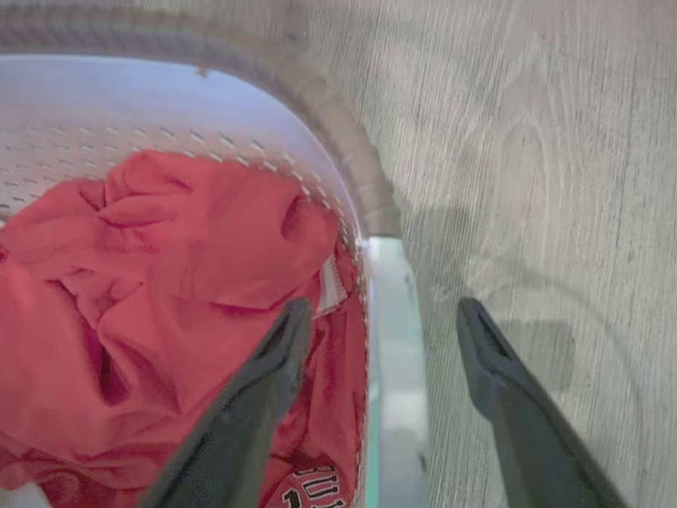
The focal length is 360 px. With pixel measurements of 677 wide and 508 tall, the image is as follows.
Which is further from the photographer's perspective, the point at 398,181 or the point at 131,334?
the point at 398,181

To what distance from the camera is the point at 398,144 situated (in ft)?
0.790

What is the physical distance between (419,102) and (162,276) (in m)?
0.188

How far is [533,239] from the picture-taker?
0.223 meters

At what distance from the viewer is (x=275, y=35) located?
10.05 inches

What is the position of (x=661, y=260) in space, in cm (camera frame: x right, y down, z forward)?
(20.7, 0.5, 20.8)

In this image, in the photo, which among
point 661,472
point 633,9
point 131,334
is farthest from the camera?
point 633,9

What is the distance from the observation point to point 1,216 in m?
0.217

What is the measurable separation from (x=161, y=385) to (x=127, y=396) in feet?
0.045

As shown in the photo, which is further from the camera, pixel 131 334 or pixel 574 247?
pixel 574 247

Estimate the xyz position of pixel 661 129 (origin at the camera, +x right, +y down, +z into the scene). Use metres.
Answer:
(0.214, -0.083, 0.213)

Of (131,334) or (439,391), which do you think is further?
(439,391)

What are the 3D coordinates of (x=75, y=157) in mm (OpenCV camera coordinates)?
(-118, -44, 172)

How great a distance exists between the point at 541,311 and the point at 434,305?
68 millimetres

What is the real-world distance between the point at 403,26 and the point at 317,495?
28.9 cm

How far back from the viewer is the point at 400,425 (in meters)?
0.072

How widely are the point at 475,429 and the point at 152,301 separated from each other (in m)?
0.196

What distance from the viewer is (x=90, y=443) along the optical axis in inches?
6.56

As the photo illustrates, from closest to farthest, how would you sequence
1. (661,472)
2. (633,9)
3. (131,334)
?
(131,334) → (661,472) → (633,9)

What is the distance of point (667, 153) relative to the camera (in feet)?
0.693

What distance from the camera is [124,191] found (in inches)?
6.98

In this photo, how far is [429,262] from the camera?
0.234m

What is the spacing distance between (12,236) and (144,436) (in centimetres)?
11.7
